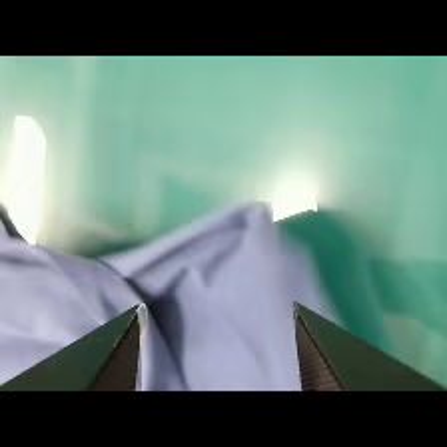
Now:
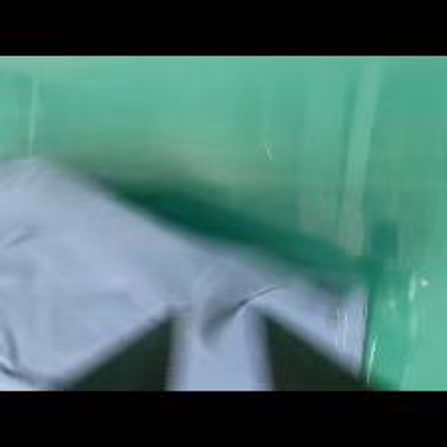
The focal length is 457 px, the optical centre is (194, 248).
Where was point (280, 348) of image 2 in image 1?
on the gripper
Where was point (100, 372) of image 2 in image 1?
on the gripper
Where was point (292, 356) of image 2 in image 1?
on the gripper
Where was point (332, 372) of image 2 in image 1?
on the gripper
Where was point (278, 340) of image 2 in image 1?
on the gripper
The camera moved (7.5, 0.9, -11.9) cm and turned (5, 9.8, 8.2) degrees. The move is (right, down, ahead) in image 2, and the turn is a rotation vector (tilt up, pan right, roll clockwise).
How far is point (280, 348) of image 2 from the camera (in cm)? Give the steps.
Match in image 1: it moves with the camera, so can't triangulate
Estimated depth ≈ 13.6 cm
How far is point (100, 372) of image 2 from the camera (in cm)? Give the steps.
Match in image 1: it moves with the camera, so can't triangulate
Estimated depth ≈ 11.3 cm
